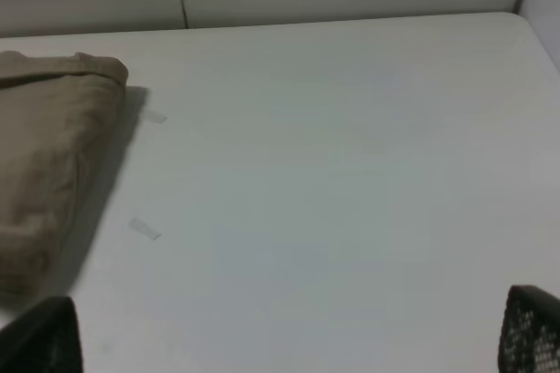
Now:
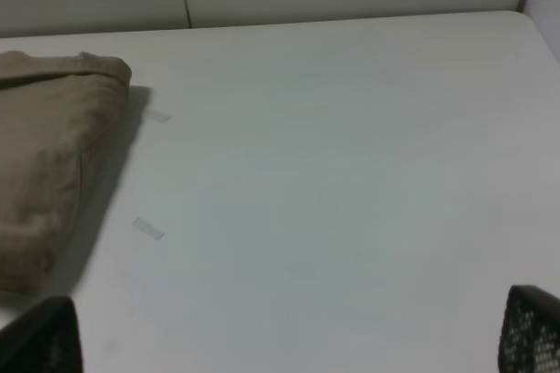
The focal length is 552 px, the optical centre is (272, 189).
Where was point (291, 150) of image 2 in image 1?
[288, 150]
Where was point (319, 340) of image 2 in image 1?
[317, 340]
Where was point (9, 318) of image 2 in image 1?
[7, 318]
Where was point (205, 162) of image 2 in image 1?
[203, 163]
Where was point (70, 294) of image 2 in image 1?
[68, 294]
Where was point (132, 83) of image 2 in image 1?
[128, 84]
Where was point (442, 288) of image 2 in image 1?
[439, 288]
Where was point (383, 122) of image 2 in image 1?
[380, 122]
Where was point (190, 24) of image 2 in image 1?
[187, 25]
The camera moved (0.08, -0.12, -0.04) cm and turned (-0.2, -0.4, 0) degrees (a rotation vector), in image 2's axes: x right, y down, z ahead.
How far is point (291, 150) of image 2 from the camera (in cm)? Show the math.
Same point in image 1: (288, 150)
Lens distortion: small
Corrected for the turn = (288, 150) rotated by (0.2, 0.4, 0) degrees = (292, 148)
Parallax in y = 148 - 150 = -2 px, too small to triangulate
Depth by eye ~ 53.0 cm
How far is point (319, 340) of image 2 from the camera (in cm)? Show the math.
Same point in image 1: (317, 340)
Lens distortion: small
Corrected for the turn = (317, 340) rotated by (0.2, 0.4, 0) degrees = (321, 338)
Parallax in x = 321 - 319 = 2 px, too small to triangulate
Depth by eye ~ 40.0 cm
